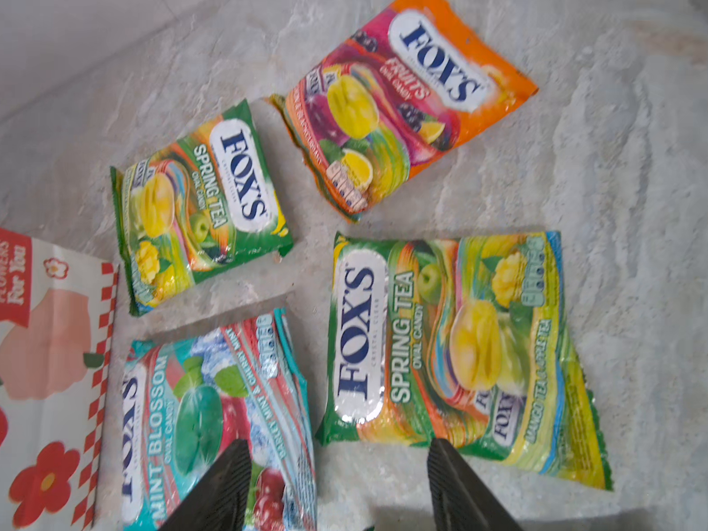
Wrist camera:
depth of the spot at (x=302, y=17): 31 centimetres
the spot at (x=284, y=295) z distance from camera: 23 centimetres
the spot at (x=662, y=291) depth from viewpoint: 19 centimetres
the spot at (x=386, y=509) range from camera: 18 centimetres
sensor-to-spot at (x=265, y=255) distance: 25 centimetres
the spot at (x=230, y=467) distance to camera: 8 centimetres
